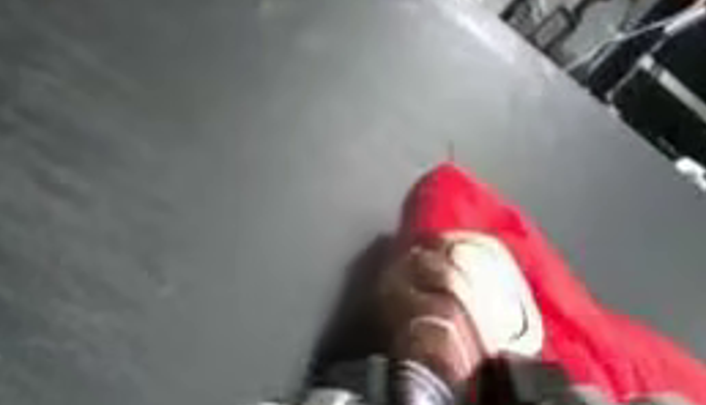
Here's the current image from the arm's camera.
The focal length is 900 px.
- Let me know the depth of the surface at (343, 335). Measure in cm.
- 24.9 cm
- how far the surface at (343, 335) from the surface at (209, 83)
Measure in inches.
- 3.9 in
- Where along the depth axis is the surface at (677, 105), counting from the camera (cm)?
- 393.0 cm
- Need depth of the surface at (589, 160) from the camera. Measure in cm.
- 50.1 cm
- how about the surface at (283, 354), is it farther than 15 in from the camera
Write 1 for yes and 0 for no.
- 0
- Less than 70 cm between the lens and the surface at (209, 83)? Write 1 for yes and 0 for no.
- 1
